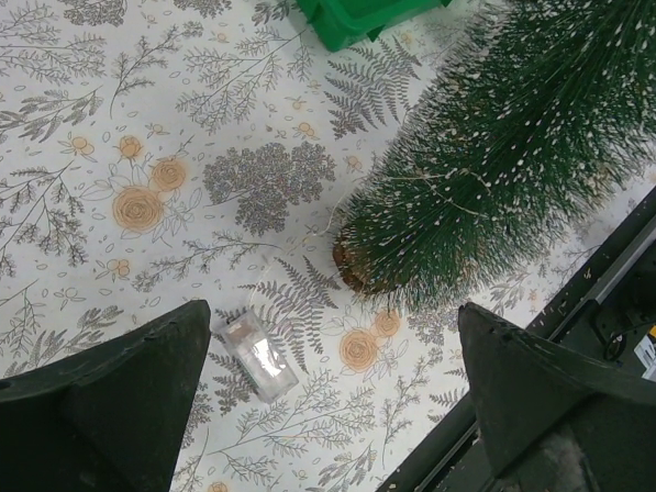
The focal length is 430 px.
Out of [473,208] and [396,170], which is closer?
[473,208]

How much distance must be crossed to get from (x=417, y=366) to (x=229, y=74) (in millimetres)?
346

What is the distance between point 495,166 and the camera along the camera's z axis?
173 mm

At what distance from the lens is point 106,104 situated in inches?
14.85

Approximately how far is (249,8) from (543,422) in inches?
18.55

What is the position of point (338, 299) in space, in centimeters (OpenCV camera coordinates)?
(1.1, 5.2, 41.7)

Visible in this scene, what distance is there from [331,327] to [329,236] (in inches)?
3.51

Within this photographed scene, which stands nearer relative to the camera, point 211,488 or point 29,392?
point 29,392

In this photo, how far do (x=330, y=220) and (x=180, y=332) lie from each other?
1.031 ft

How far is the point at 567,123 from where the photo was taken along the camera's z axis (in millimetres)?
143

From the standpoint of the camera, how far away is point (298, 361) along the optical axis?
39.2cm

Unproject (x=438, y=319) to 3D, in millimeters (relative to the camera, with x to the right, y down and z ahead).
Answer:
(118, 78, 452)

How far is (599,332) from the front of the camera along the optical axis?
51.7cm

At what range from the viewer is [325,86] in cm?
45.7

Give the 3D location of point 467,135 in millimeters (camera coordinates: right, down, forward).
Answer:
(58, -46, 176)

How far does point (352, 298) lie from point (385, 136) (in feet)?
0.598

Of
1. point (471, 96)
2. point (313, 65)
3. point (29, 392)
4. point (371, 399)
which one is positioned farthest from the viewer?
point (313, 65)

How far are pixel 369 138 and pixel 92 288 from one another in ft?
0.991

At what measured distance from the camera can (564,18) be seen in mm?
131

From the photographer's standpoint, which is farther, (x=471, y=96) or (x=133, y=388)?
(x=471, y=96)

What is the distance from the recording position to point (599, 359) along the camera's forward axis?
518mm

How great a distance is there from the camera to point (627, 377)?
81 mm

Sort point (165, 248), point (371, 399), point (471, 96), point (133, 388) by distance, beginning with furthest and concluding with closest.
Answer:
1. point (371, 399)
2. point (165, 248)
3. point (471, 96)
4. point (133, 388)
